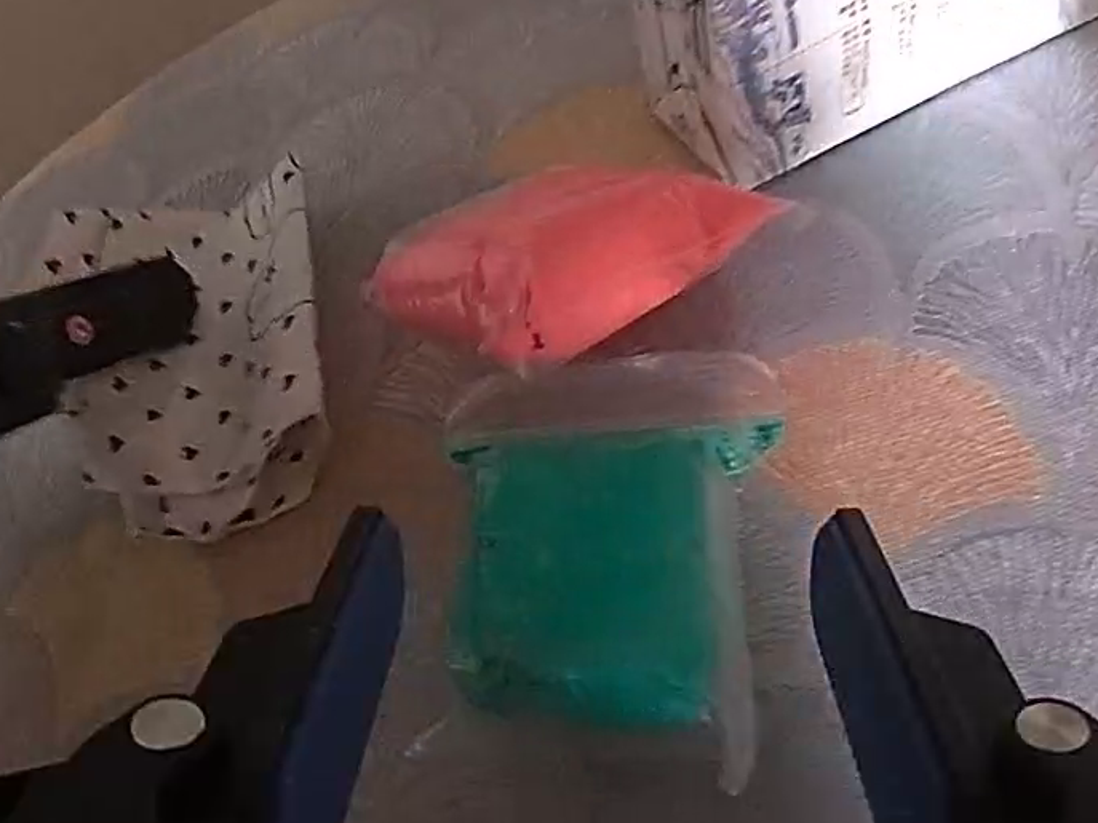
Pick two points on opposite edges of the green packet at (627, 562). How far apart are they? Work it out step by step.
Real size ≈ 4.2 cm
Edges: (468, 548), (738, 573)
Size in pixels = sqrt((738 - 468)^2 + (573 - 548)^2) = 271 px
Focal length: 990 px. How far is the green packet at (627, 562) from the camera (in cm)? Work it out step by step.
Distance from the camera = focal length * real size / size in pixels = 990 * 4.2 / 271 = 15.3 cm
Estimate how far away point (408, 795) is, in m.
0.144
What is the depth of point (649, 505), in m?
0.148
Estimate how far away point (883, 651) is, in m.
0.089
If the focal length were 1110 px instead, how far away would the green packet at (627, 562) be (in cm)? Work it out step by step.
Distance from the camera = focal length * real size / size in pixels = 1110 * 4.2 / 271 = 17.2 cm
